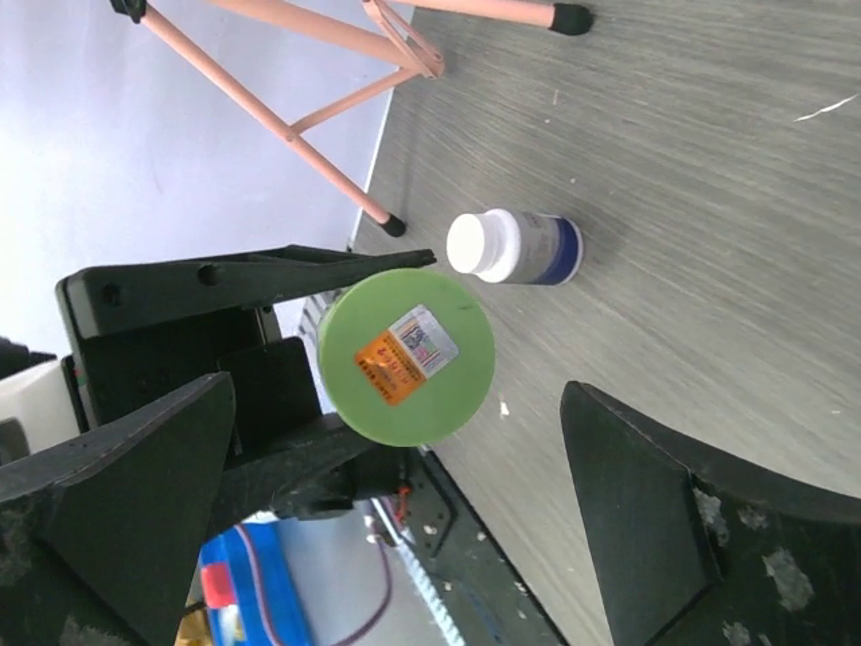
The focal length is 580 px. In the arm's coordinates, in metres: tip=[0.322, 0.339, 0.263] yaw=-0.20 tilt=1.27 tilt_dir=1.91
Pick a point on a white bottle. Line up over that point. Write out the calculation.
White bottle: at (513, 248)
Where the gripper would land: (833, 382)
Error right in the image ≈ -0.150 m
Error up in the image ≈ 0.084 m
Image right, in the arm's axes = (cos(yaw), sin(yaw)) = (cos(-0.20), sin(-0.20)) = (0.980, -0.199)
Image up, in the arm's axes = (-sin(yaw), cos(yaw)) = (0.199, 0.980)
Move = error right × image right + error up × image up = -0.150 × (0.980, -0.199) + 0.084 × (0.199, 0.980) = (-0.130, 0.112) m
Goal = tip + move = (0.322, 0.339) + (-0.130, 0.112) = (0.192, 0.451) m
Length of the move = √((-0.130)² + 0.112²) = 0.172 m
Lined up before moving (within 0.02 m)? 0.172 ≥ 0.02, so no
